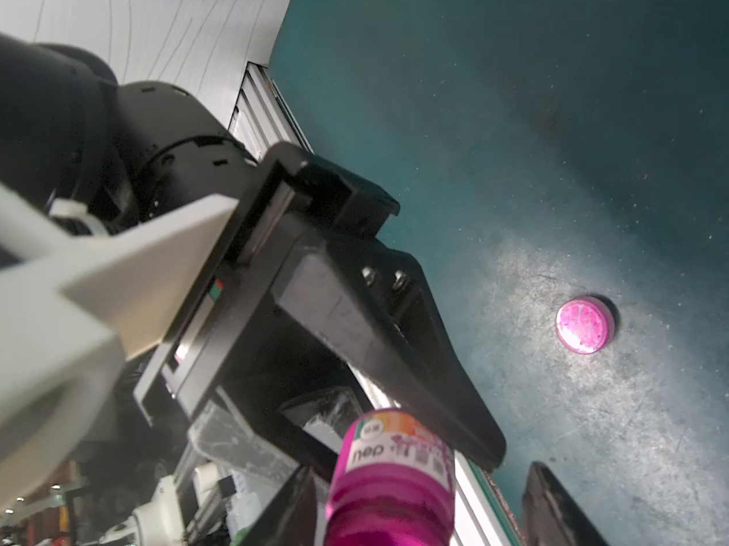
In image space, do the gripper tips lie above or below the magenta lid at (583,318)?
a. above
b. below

b.

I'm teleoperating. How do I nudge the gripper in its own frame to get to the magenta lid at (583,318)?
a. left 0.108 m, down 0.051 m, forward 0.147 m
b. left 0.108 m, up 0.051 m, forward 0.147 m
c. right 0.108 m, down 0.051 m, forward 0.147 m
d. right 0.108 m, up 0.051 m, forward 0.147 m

c.

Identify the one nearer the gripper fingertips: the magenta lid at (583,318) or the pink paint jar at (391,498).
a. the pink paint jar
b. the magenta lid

a.

